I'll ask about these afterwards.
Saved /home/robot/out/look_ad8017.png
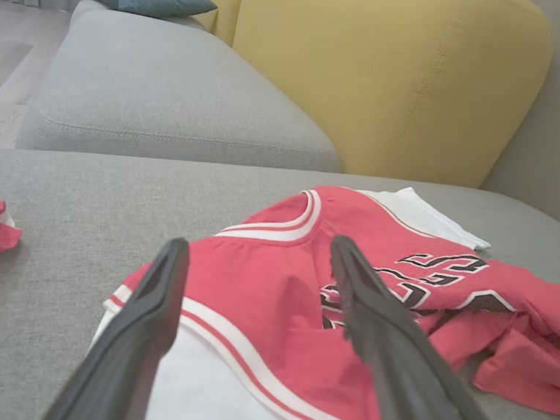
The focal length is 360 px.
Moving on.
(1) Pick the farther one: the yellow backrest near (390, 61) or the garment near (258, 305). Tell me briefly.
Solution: The yellow backrest, by depth.
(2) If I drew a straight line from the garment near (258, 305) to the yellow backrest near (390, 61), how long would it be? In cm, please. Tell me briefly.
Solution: That's roughly 61.0 centimetres.
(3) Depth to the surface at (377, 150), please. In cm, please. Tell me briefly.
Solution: Roughly 71.1 centimetres from the viewpoint.
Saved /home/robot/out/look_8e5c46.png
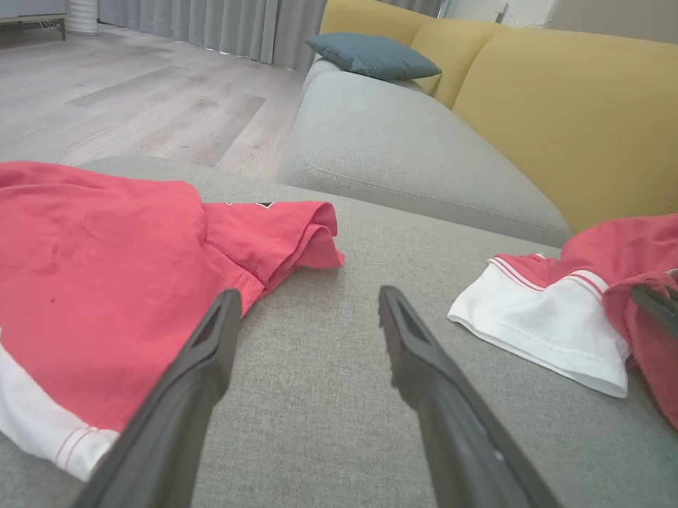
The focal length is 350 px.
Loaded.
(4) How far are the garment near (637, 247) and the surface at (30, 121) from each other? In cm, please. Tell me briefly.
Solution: It's about 168.0 centimetres.
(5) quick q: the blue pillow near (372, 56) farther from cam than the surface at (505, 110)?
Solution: yes
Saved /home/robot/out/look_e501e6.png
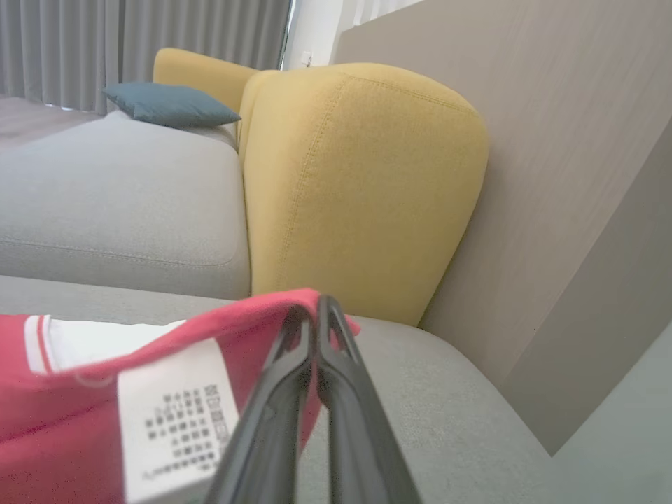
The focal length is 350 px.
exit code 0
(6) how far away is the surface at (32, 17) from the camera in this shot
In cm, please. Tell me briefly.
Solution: 267.4 centimetres from the camera.
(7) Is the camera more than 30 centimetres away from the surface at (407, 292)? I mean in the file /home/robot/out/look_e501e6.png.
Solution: yes
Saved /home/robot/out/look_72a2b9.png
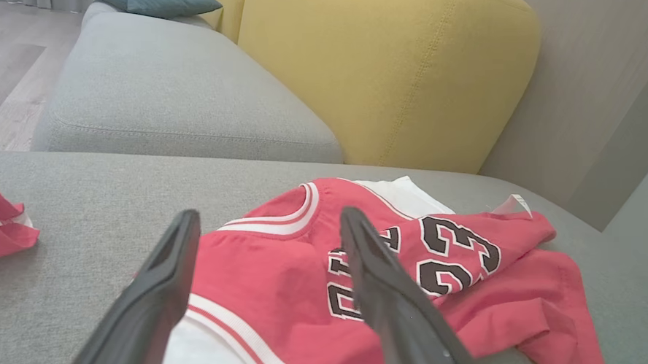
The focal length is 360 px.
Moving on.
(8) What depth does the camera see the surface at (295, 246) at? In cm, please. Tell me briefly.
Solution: I'd estimate 26.9 centimetres.
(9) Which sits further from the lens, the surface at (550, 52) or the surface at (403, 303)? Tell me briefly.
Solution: Looks like the surface at (550, 52).
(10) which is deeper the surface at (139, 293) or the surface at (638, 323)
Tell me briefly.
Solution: The surface at (638, 323) is the farther one.
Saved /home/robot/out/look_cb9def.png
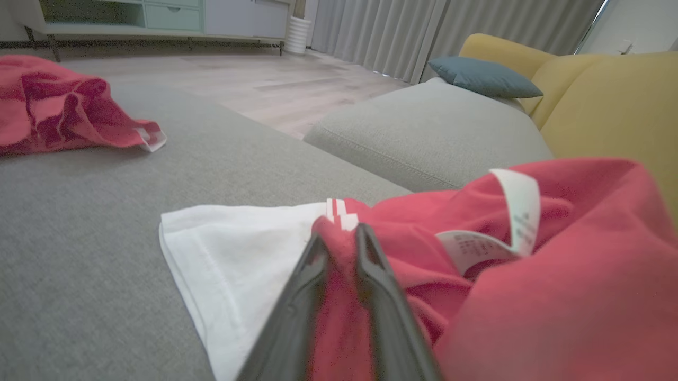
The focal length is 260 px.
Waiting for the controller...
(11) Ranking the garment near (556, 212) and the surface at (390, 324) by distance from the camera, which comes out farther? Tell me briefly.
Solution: The garment near (556, 212), by depth.
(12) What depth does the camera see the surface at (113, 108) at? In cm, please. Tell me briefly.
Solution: I'd estimate 20.1 centimetres.
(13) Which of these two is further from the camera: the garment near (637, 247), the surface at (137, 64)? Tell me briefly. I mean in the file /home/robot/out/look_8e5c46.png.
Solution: I'd go with the surface at (137, 64).
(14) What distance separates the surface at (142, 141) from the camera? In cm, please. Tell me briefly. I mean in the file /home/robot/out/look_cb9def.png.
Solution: About 21.9 centimetres.
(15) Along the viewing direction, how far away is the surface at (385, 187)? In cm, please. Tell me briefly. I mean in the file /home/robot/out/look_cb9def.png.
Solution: Approximately 28.9 centimetres.
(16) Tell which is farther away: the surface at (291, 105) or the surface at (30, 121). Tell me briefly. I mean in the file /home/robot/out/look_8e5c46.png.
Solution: The surface at (291, 105) is the farther one.
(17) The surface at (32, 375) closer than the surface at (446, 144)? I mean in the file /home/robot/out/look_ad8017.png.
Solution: yes
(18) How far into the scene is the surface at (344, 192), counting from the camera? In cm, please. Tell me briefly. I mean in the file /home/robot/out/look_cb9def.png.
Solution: Depth: 25.3 centimetres.
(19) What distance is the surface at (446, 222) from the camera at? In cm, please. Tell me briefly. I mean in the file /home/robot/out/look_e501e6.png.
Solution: Around 54.9 centimetres.
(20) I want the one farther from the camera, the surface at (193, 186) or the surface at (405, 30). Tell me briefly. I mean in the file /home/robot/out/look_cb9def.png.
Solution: The more distant is the surface at (405, 30).
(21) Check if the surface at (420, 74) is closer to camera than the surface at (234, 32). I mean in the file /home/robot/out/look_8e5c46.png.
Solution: yes
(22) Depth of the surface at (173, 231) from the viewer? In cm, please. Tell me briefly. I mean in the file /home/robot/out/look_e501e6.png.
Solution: The surface at (173, 231) sits about 57.6 centimetres away.
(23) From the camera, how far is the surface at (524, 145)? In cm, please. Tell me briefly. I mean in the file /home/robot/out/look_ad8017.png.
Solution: Roughly 77.5 centimetres.
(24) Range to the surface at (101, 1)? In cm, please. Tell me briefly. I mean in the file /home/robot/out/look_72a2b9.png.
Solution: 151.2 centimetres, roughly.
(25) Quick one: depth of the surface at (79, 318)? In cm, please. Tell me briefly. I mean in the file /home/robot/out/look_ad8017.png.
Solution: The camera is 19.5 centimetres from the surface at (79, 318).
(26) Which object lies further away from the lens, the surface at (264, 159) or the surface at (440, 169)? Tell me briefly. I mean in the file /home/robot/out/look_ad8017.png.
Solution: The surface at (440, 169), it's more distant.
